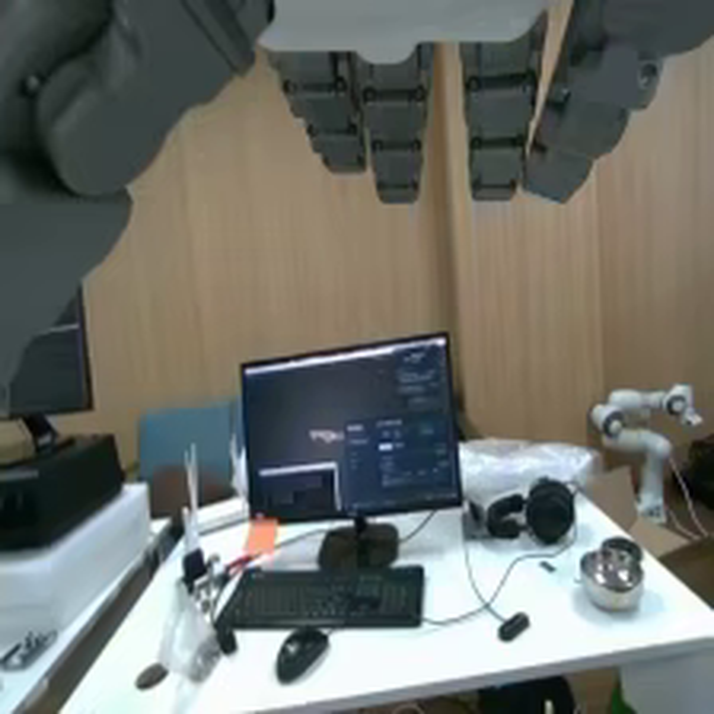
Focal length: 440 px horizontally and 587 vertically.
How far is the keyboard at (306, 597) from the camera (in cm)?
101.6
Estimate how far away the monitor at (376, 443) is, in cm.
112.8
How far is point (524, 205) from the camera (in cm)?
251.3
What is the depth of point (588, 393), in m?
2.596
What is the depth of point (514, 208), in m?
2.515
